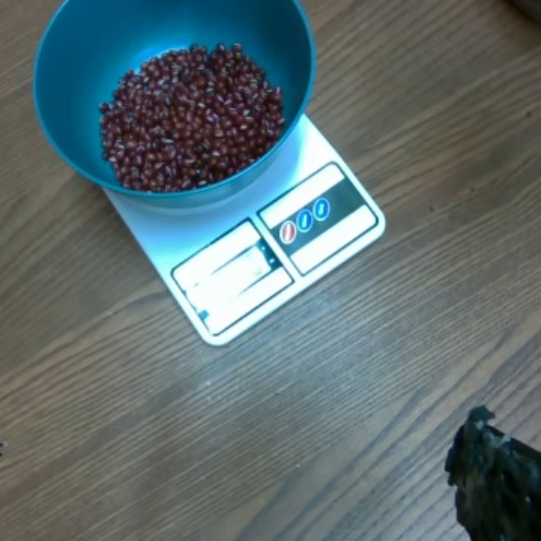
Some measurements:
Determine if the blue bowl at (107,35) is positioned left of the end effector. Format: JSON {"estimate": true}
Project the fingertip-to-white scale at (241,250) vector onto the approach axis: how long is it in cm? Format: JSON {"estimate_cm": 24.3}
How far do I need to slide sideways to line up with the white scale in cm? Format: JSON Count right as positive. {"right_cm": 1.0}
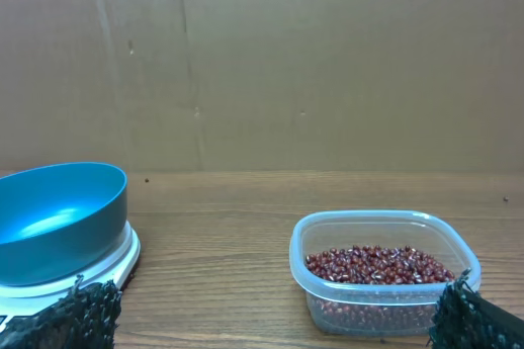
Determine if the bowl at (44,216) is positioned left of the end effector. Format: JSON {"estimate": true}
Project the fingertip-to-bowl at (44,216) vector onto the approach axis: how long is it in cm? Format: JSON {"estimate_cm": 26.6}
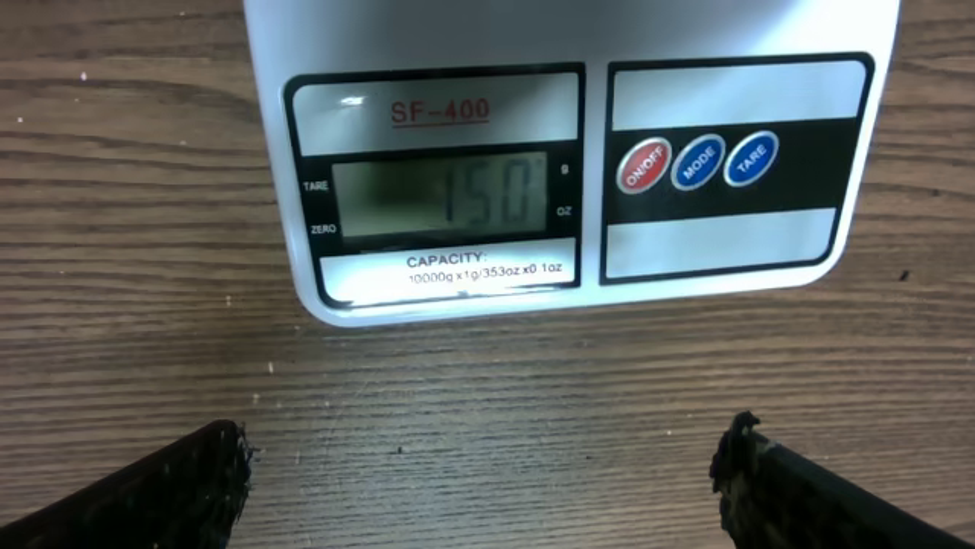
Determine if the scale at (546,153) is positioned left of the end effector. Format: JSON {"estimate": false}
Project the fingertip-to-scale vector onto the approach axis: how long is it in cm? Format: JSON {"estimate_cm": 5.1}
